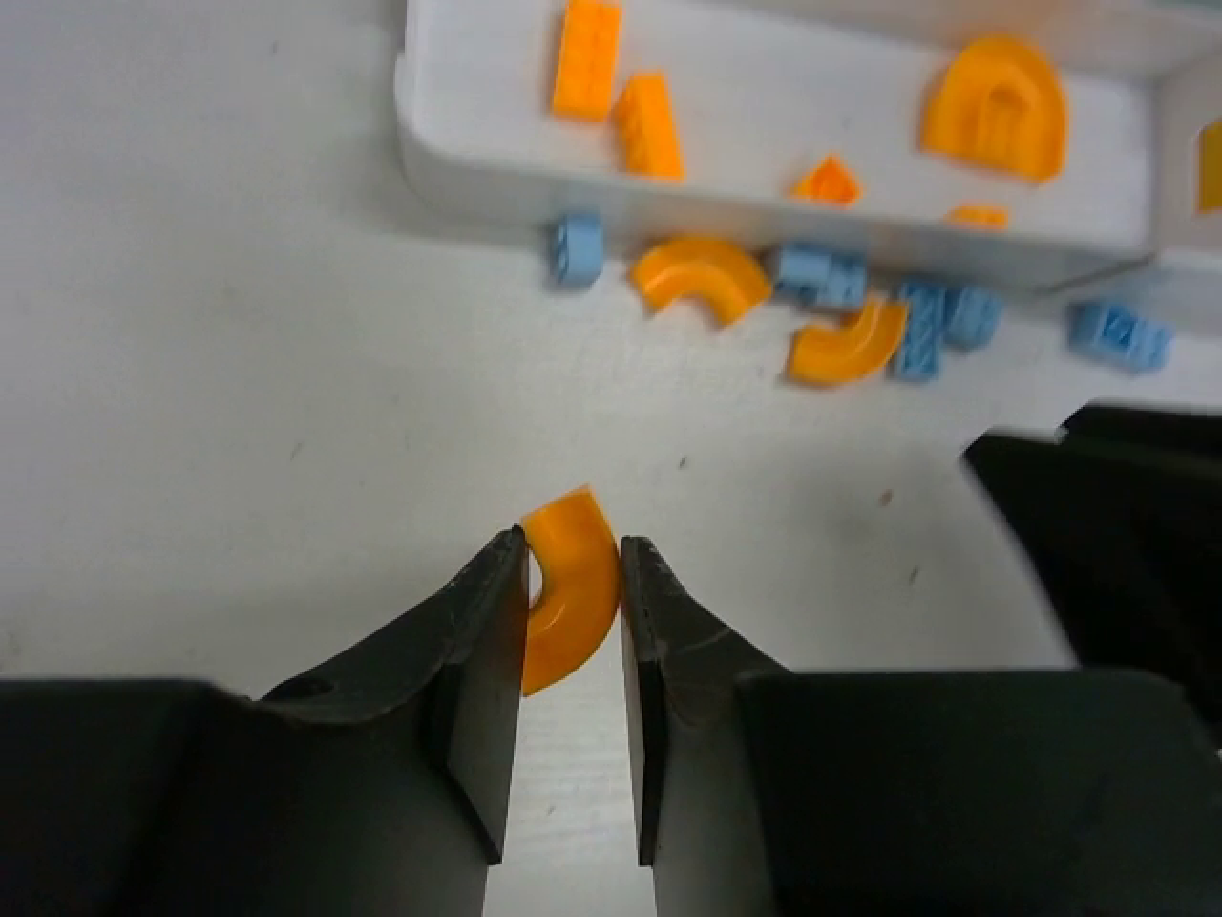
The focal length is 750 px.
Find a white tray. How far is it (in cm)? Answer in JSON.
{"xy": [783, 85], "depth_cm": 23.5}
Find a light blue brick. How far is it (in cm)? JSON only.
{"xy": [579, 230], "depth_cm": 20.7}
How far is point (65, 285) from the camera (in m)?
0.19
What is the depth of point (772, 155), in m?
0.23
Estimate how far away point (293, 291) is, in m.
0.20
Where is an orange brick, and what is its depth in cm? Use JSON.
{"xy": [583, 94], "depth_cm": 21.2}
